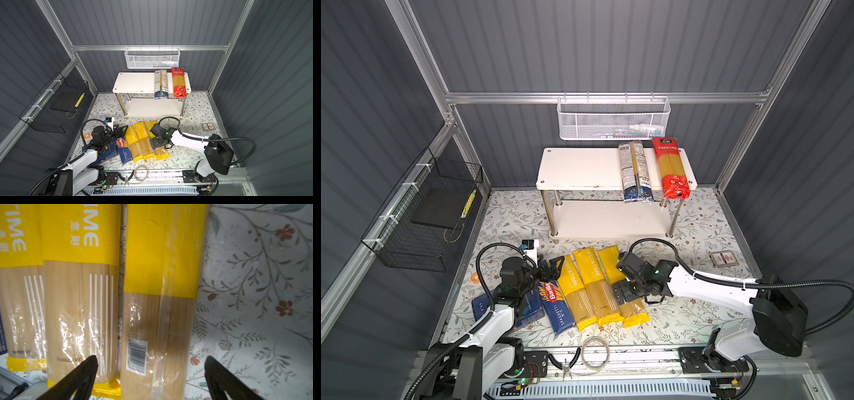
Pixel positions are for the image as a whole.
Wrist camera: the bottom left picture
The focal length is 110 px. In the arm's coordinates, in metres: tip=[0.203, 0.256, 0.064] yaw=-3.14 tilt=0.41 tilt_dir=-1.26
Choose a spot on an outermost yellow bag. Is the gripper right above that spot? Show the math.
Outermost yellow bag: at (158, 289)
Where the gripper would land: (152, 348)
Error right in the image ≈ 0.007 m
Error up in the image ≈ 0.059 m
Image right, in the arm's axes = (cos(yaw), sin(yaw)) = (cos(-3.14), sin(-3.14)) = (-1.000, -0.002)
Image up, in the arm's axes = (-sin(yaw), cos(yaw)) = (0.002, -1.000)
Move = error right * image right + error up * image up = 0.007 * (-1.000, -0.002) + 0.059 * (0.002, -1.000) = (-0.007, -0.059) m
Goal = tip + move = (0.203, 0.256) + (-0.007, -0.059) = (0.196, 0.197) m
Length of the move = sqrt((-0.007)^2 + (-0.059)^2) = 0.059 m
Lined up (within 0.02 m)? 0.059 >= 0.02, so no
